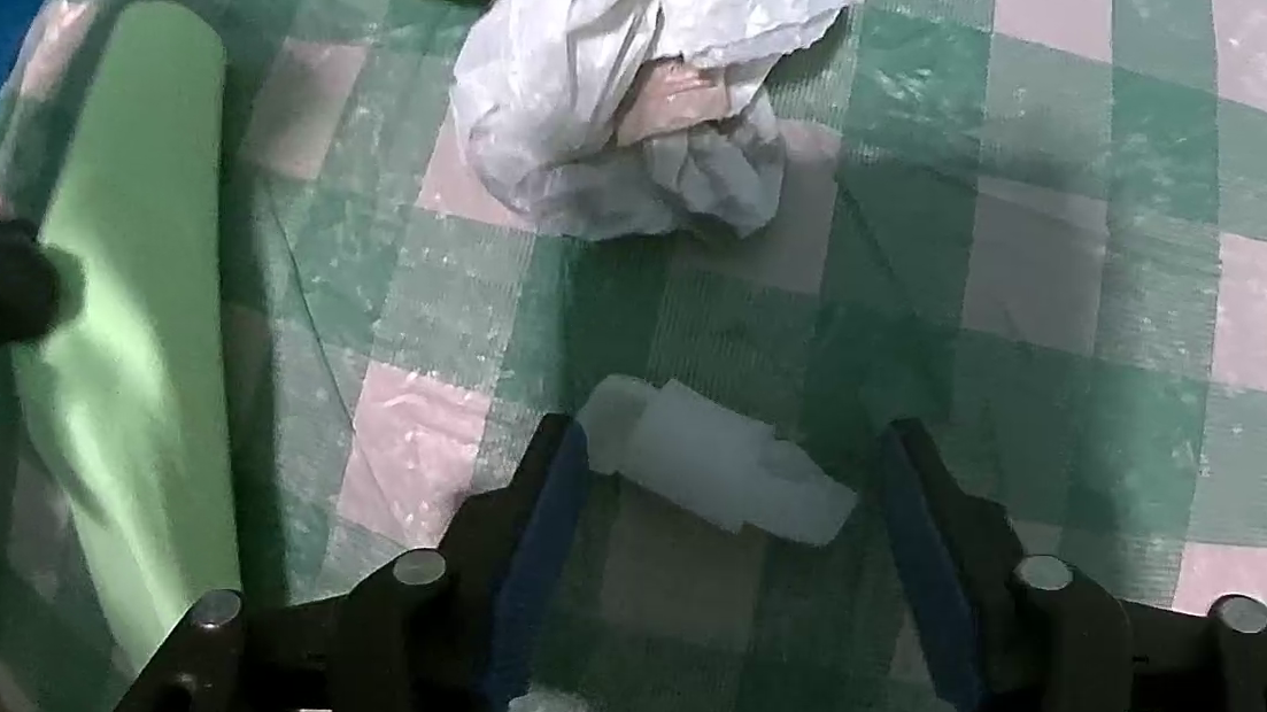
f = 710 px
To be horizontally centred in the photo, the cloth at column 141, row 250 would need to move right.
The small white tissue scrap is the target; the vertical direction the cloth at column 141, row 250 needs to travel in the image is down.
If the cloth at column 141, row 250 were picked up and set down at the small white tissue scrap, it would have traveled across the image to the right.
